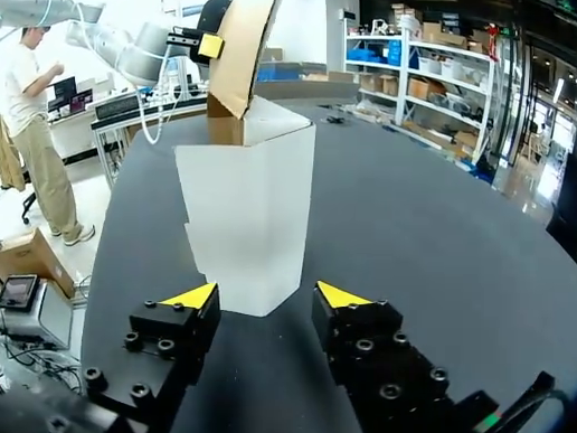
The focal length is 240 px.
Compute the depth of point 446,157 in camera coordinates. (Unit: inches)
76.1 inches.
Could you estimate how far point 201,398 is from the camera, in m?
0.110 metres.
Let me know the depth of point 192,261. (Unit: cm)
21.0 centimetres.
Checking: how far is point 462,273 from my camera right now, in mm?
202 millimetres.
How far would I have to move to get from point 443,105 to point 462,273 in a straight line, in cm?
270.1 centimetres.
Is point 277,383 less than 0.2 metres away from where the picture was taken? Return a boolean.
True
